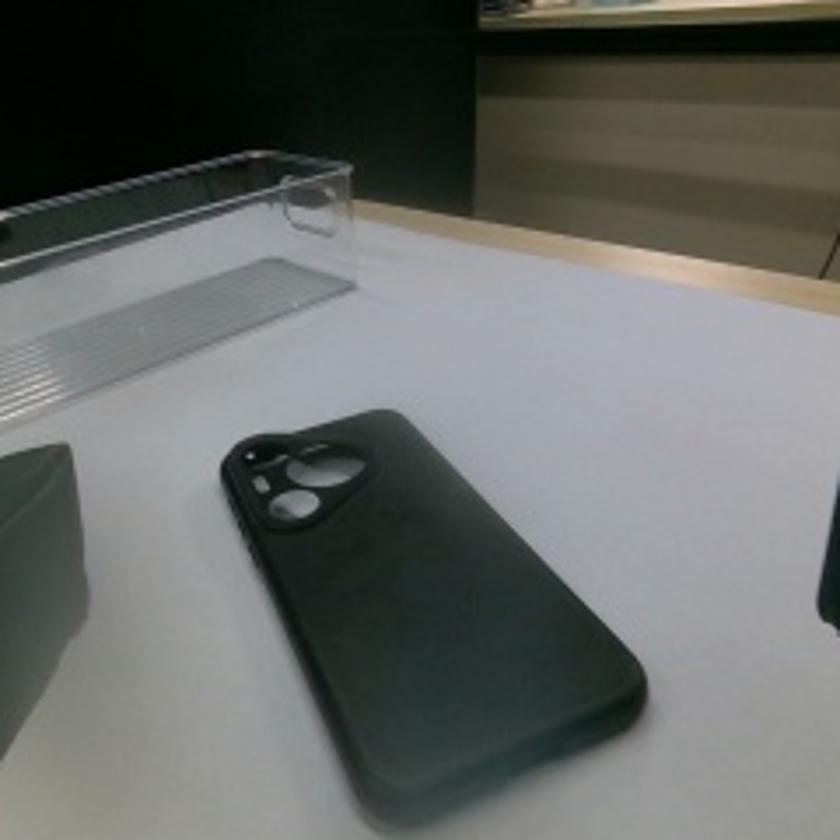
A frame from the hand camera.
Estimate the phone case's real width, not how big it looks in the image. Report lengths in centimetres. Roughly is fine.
7 centimeters
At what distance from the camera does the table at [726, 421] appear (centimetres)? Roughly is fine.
30 centimeters
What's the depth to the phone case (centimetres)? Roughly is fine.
21 centimeters
